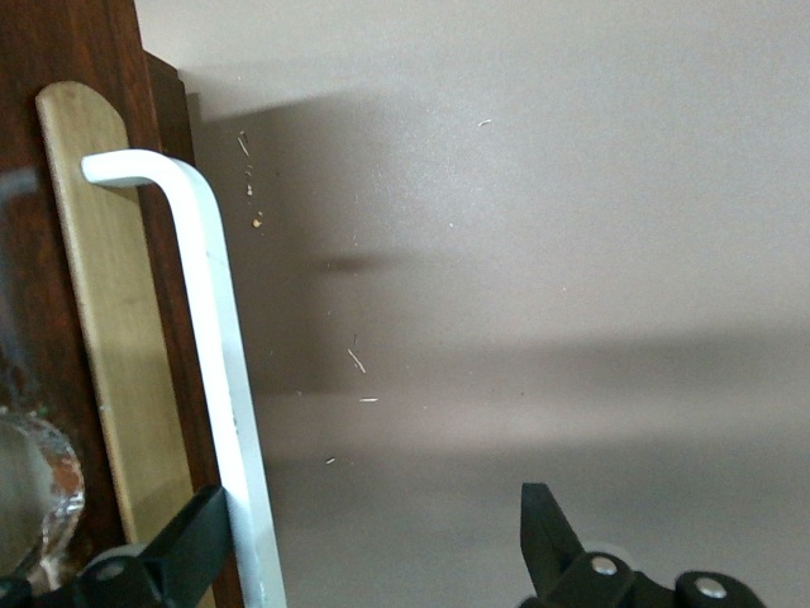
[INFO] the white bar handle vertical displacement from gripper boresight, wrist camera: Up by 0.104 m
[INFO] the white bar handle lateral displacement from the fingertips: Left by 0.070 m
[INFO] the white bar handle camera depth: 0.137 m
